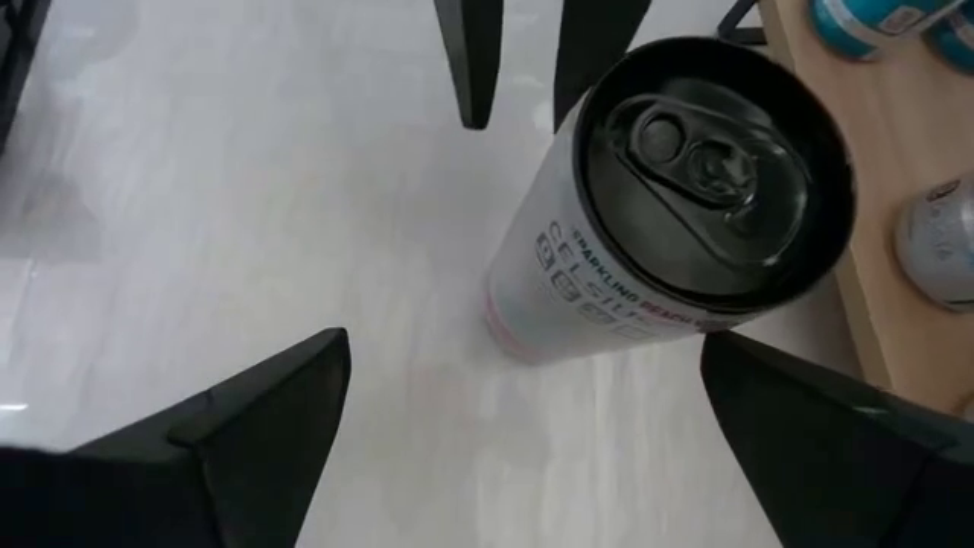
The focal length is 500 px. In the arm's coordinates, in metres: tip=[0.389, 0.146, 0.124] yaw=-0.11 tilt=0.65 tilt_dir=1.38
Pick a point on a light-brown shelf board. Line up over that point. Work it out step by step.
Light-brown shelf board: at (898, 99)
Where the gripper would land: (490, 391)
Gap right in the image ≈ 0.196 m
Gap up in the image ≈ 0.135 m
Image right, in the arm's axes = (cos(yaw), sin(yaw)) = (cos(-0.11), sin(-0.11)) = (0.994, -0.110)
Image up, in the arm's axes = (-sin(yaw), cos(yaw)) = (0.110, 0.994)
Move = gap right × image right + gap up × image up = 0.196 × (0.994, -0.110) + 0.135 × (0.110, 0.994) = (0.210, 0.113) m
Goal = tip + move = (0.389, 0.146) + (0.210, 0.113) = (0.599, 0.259) m
Distance to move = √(0.210² + 0.113²) = 0.238 m
Lined up before moving (within 0.02 m)? 0.238 ≥ 0.02, so no
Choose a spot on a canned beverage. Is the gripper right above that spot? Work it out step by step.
Canned beverage: at (681, 227)
Where the gripper would land: (490, 391)
Gap right in the image ≈ 0.025 m
Gap up in the image ≈ 0.022 m
Image right, in the arm's axes = (cos(yaw), sin(yaw)) = (cos(-0.11), sin(-0.11)) = (0.994, -0.110)
Image up, in the arm's axes = (-sin(yaw), cos(yaw)) = (0.110, 0.994)
Move = gap right × image right + gap up × image up = 0.025 × (0.994, -0.110) + 0.022 × (0.110, 0.994) = (0.027, 0.019) m
Goal = tip + move = (0.389, 0.146) + (0.027, 0.019) = (0.416, 0.165) m
Distance to move = √(0.027² + 0.019²) = 0.033 m
Lined up (within 0.02 m)? 0.033 ≥ 0.02, so no
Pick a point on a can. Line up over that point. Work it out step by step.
Can: at (935, 227)
Where the gripper would land: (490, 391)
Gap right in the image ≈ 0.182 m
Gap up in the image ≈ 0.063 m
Image right, in the arm's axes = (cos(yaw), sin(yaw)) = (cos(-0.11), sin(-0.11)) = (0.994, -0.110)
Image up, in the arm's axes = (-sin(yaw), cos(yaw)) = (0.110, 0.994)
Move = gap right × image right + gap up × image up = 0.182 × (0.994, -0.110) + 0.063 × (0.110, 0.994) = (0.188, 0.043) m
Goal = tip + move = (0.389, 0.146) + (0.188, 0.043) = (0.577, 0.189) m
Distance to move = √(0.188² + 0.043²) = 0.193 m
Lined up before moving (within 0.02 m)? 0.193 ≥ 0.02, so no
